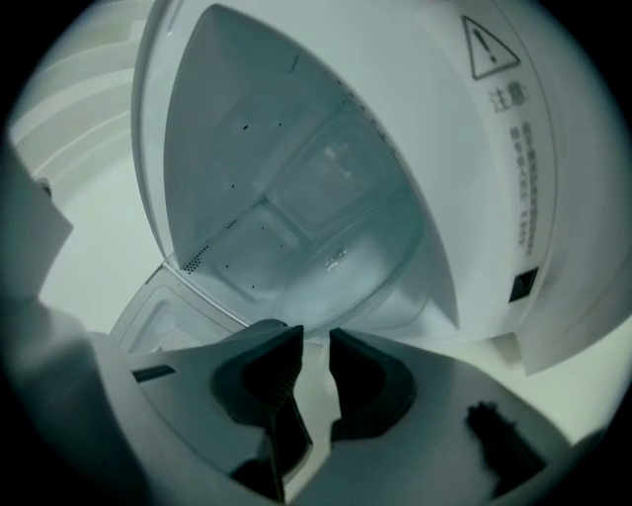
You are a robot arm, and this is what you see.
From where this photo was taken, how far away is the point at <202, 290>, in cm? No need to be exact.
20 cm

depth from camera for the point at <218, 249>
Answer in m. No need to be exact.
0.24 m

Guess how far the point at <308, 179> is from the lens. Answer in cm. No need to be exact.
29 cm

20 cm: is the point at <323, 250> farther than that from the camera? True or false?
True

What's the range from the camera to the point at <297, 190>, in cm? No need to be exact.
32 cm

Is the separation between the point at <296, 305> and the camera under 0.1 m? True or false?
False

